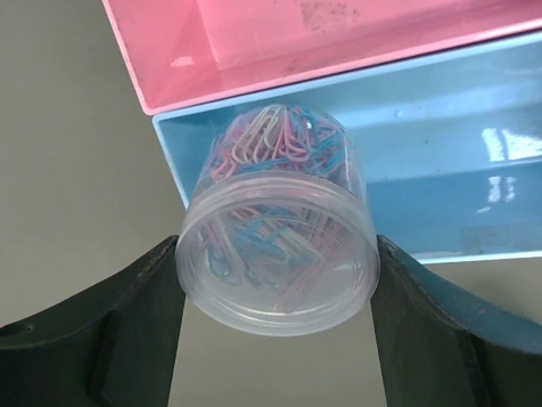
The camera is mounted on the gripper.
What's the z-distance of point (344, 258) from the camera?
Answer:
~12.7 centimetres
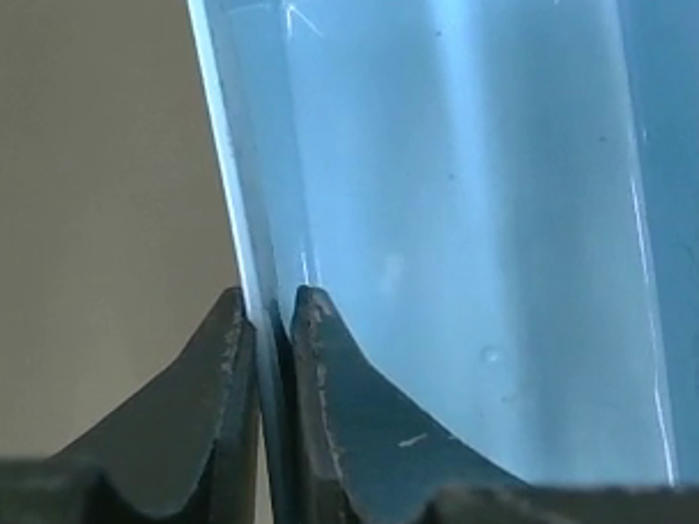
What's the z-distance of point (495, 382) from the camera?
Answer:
~18.2 centimetres
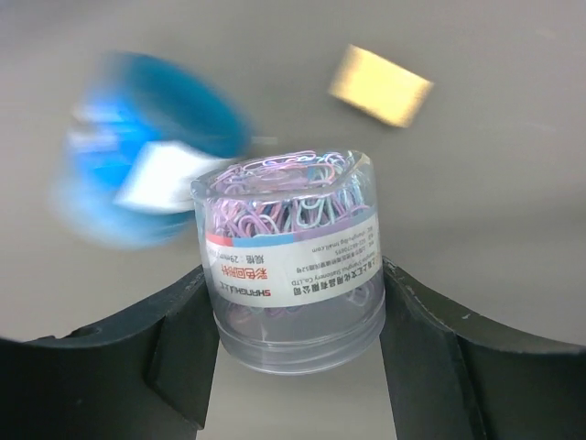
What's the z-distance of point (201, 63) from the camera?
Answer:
~20.1 centimetres
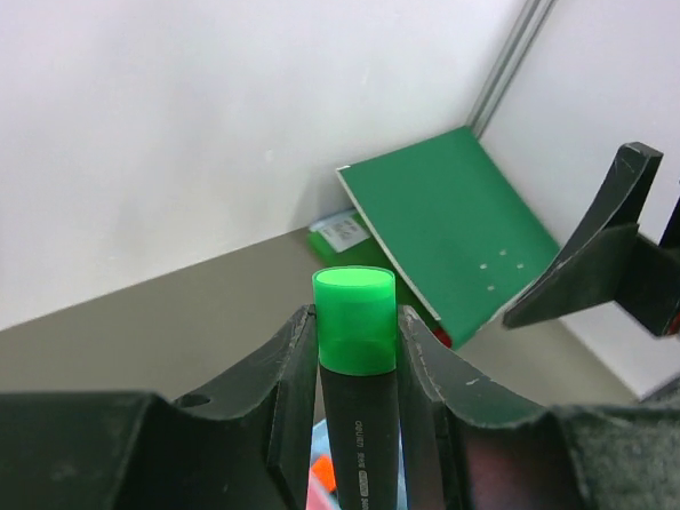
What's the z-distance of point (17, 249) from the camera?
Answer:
~46.4 centimetres
